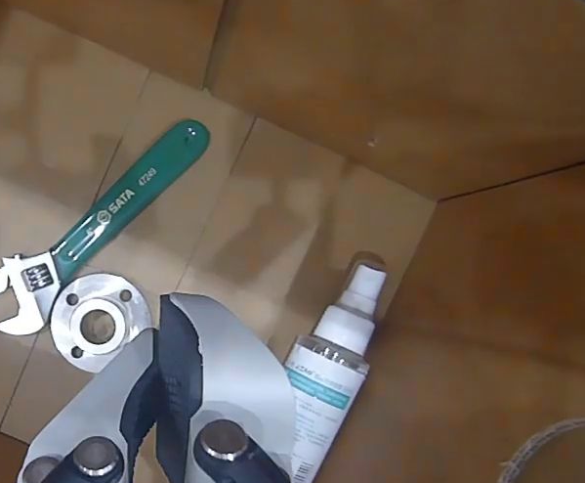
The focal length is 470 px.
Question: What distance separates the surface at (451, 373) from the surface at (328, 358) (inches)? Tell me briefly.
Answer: Estimated: 2.2 in.

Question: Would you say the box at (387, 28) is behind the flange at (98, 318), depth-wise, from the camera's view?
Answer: No.

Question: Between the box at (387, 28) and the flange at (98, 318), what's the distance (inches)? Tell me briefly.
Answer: Estimated: 7.3 in.

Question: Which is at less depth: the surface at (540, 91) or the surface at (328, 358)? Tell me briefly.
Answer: The surface at (540, 91) sits closer.

